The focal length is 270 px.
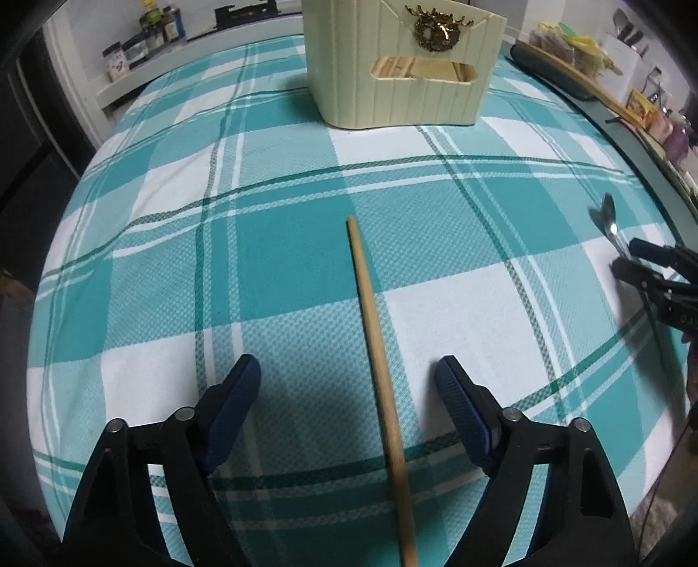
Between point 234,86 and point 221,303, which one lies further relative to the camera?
point 234,86

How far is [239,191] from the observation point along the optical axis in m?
0.17

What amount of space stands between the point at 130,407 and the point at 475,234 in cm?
22.6

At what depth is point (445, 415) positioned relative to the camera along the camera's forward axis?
10.7cm

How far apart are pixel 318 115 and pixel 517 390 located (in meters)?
0.26

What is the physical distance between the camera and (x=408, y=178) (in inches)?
6.66

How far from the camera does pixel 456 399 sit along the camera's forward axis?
0.292ft

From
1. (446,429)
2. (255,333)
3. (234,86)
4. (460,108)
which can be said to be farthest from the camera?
(234,86)

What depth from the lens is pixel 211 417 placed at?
68 millimetres

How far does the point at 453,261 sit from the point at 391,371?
7.0cm

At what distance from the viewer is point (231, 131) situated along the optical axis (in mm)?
202

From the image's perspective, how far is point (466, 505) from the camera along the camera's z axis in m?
0.08

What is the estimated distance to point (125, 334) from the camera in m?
0.12

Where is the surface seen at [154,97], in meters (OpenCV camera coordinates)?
(-0.347, -0.345, 0.297)

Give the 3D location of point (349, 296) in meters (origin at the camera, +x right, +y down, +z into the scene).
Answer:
(0.001, 0.004, 0.132)

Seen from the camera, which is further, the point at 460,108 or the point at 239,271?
the point at 460,108

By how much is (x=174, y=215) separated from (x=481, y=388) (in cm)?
20.6

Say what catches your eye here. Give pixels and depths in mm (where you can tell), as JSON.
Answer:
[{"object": "teal-and-white plaid cloth", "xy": [284, 271], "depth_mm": 138}, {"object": "gold antlered ornament", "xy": [436, 31]}, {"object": "cream ribbed utensil holder", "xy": [402, 65], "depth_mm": 145}, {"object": "wooden chopstick", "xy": [379, 374], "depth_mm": 114}]
